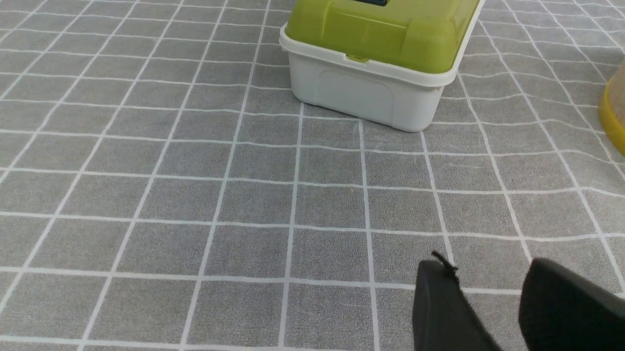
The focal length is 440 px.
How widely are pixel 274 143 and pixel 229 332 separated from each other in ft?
0.56

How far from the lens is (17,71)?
421mm

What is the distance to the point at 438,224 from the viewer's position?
1.001 feet

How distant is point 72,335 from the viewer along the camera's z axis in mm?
231

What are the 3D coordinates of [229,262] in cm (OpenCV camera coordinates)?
(-5.2, 5.0, 27.2)

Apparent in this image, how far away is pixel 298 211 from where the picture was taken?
307mm

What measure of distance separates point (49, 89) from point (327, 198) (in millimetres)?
280

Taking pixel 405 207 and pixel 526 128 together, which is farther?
pixel 526 128

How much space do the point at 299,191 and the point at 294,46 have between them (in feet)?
0.41

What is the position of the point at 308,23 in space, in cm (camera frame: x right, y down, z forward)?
(-0.5, -12.4, 34.8)

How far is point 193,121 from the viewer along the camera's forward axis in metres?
0.38

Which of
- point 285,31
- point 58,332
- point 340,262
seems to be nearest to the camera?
point 58,332

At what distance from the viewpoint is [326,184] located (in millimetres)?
330

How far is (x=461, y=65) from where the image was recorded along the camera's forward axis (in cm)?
48.9

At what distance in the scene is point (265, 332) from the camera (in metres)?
0.24

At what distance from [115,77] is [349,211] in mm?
273

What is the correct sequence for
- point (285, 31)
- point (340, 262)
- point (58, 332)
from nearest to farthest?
point (58, 332) < point (340, 262) < point (285, 31)

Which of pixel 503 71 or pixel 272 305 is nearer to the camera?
pixel 272 305

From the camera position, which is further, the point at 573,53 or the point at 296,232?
the point at 573,53

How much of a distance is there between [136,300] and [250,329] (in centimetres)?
6.7

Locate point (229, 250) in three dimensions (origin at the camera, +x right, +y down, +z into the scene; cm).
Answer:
(-5.3, 4.4, 27.8)

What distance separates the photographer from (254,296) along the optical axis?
0.836 ft

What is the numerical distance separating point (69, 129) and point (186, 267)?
179 mm
